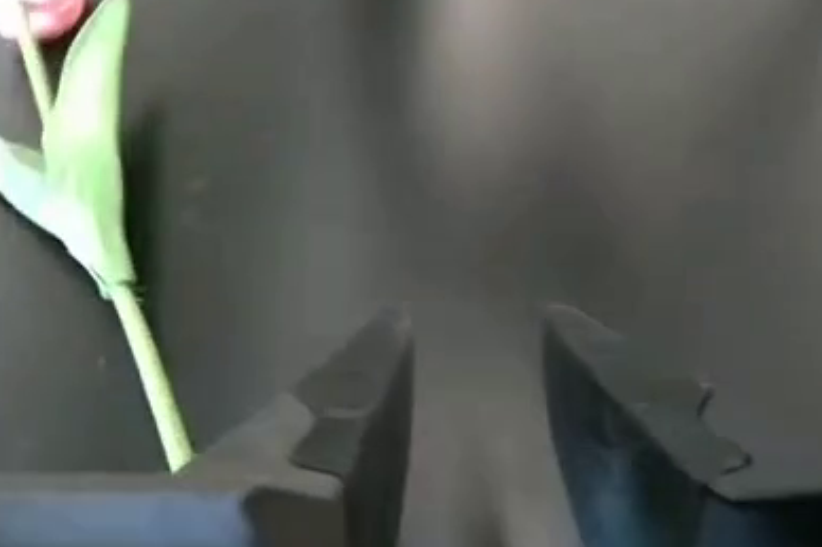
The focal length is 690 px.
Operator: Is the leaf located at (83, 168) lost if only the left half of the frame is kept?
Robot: no
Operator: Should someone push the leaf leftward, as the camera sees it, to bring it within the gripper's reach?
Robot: no
